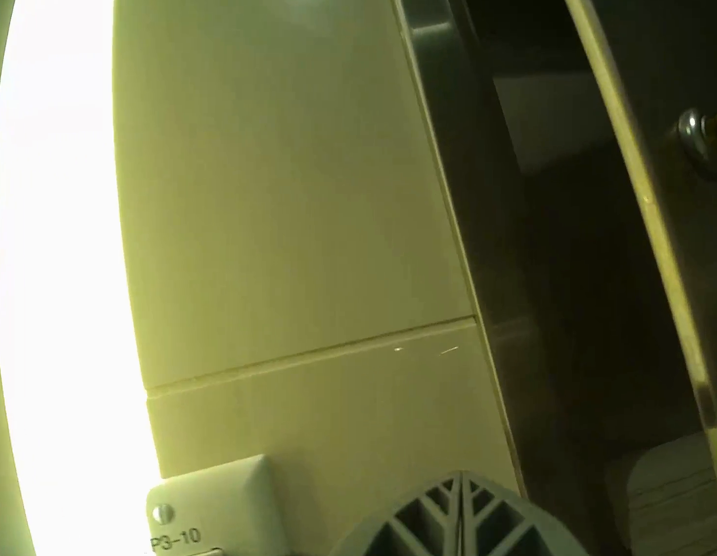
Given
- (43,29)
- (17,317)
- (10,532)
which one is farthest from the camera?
(43,29)

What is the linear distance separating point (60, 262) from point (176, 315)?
5.0 cm

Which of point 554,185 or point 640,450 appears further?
point 554,185

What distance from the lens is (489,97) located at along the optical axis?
7.83 inches

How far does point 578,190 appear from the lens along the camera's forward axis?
0.617 ft

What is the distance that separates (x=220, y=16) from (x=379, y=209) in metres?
0.111

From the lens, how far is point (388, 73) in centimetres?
20.5

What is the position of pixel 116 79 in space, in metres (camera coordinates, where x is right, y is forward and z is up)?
(-0.101, 0.204, 0.082)

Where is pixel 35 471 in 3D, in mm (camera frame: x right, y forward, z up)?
(-105, 145, -58)

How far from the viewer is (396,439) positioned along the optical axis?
16.5 centimetres

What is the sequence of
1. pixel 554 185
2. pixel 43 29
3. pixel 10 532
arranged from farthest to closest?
pixel 43 29, pixel 554 185, pixel 10 532

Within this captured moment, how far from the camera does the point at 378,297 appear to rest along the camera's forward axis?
179 millimetres

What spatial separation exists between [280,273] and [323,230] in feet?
0.075

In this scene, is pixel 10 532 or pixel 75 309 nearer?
pixel 10 532

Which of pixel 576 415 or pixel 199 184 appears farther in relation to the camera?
pixel 199 184

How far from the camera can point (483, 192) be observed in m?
0.187

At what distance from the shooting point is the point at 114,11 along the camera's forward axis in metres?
0.214

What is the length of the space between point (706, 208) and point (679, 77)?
44 mm

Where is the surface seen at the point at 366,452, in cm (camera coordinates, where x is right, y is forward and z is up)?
(0.1, 16.4, -6.1)

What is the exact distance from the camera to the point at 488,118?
0.196 m

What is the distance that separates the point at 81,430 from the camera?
6.53 inches

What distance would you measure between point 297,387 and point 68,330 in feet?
0.279
